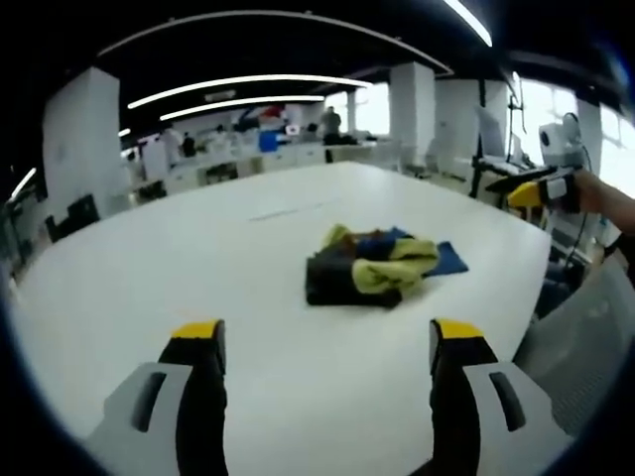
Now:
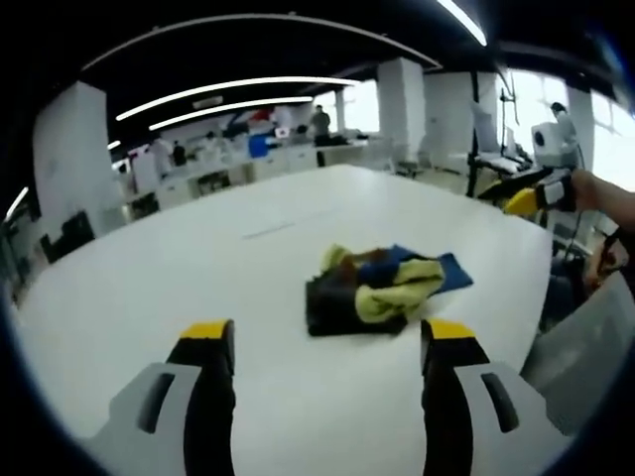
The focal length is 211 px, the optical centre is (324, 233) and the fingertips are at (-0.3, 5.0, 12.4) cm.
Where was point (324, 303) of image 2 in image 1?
[324, 273]
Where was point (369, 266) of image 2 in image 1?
[368, 241]
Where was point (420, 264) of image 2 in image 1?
[416, 242]
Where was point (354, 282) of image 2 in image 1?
[353, 255]
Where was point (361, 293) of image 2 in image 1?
[359, 263]
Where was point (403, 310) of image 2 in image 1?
[398, 286]
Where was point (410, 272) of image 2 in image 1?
[406, 248]
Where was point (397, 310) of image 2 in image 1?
[393, 284]
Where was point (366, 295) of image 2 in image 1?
[363, 265]
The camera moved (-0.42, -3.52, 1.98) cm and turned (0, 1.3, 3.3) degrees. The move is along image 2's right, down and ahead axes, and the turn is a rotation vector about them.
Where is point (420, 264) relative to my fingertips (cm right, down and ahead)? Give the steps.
Same point in image 1: (416, 242)
Lens distortion: too large to triangulate
Estimated depth ~ 25.3 cm
Right of the camera ~ 12.4 cm
Down from the camera ~ 4.1 cm
Offset = (right, down, depth) - fingertips = (12.4, 4.1, 25.3) - (-0.3, 5.0, 12.4) = (12.7, -0.9, 12.9) cm
Would closing now pinch that exact spot? no
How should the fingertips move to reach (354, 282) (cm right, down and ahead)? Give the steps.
Same point in image 1: (353, 255)
Lens distortion: small
With the camera's turn undone = (353, 255) rotated by (0, -1.3, -3.3) degrees = (349, 253)
Shift in y = 253 - 282 = -29 px
Pixels from centre = 253 - 233 = 20 px
Depth = (focal length * move down - pixels from centre * move ahead) / shift = (211 * (-3.52) - 20 * 1.98) / (-29) = (-742.72 - 39.6) / (-29) = -782.32 / (-29) = 27.0 cm
Right of the camera = (x - centre x) * depth / focal length = (354 - 324) * 27.0 / 211 = 3.8 cm
Down from the camera = (y - centre y) * depth / focal length = (282 - 233) * 27.0 / 211 = 6.3 cm
Offset = (right, down, depth) - fingertips = (3.8, 6.3, 27.0) - (-0.3, 5.0, 12.4) = (4.1, 1.3, 14.6) cm
Would closing now pinch that exact spot? no
